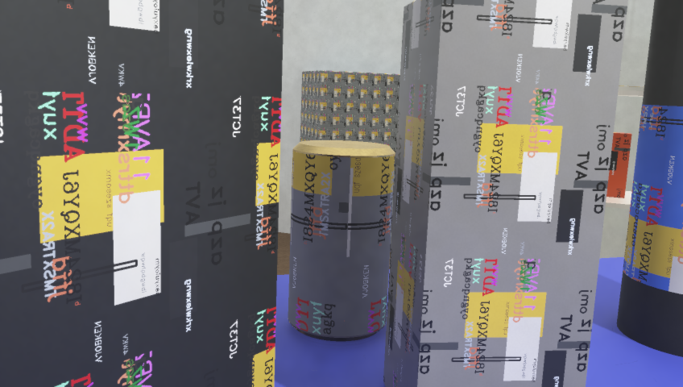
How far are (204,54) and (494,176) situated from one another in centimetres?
12.6

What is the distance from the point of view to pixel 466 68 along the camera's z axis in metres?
0.252

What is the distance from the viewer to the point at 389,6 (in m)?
3.479

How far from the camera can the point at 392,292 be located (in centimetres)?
32.7

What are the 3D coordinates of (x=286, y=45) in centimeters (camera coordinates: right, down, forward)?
(-32.2, -86.3, 370.3)

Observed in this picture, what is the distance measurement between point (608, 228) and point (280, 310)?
3.167m

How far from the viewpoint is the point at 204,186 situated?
0.825ft

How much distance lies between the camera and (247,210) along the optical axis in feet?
0.895

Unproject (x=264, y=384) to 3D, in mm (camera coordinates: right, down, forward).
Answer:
(-36, 90, 297)

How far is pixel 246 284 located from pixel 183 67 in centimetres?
9.8

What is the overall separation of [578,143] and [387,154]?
0.479 ft

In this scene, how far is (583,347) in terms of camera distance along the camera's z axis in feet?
0.916

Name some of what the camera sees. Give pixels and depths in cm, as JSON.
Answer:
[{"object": "can", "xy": [340, 238], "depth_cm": 38.5}]

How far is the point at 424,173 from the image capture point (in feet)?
0.878

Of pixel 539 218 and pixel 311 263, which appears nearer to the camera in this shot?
pixel 539 218

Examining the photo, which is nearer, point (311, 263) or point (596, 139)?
point (596, 139)

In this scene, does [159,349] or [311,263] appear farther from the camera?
[311,263]

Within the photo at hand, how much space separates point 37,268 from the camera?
200 millimetres
